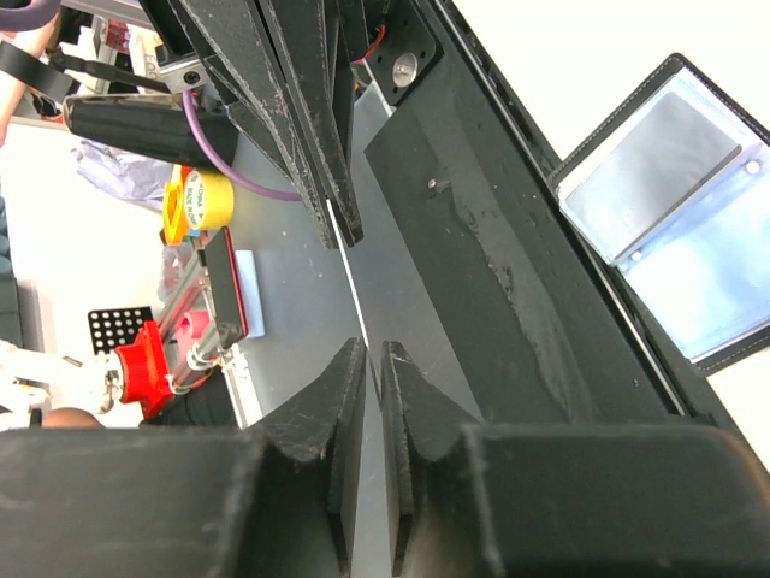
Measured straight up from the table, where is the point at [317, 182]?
Its height is 9.1in.
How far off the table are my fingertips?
The drop is 8.5in.
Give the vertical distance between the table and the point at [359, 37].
It's 7.6in up.
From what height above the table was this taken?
The camera is at 12.3in.
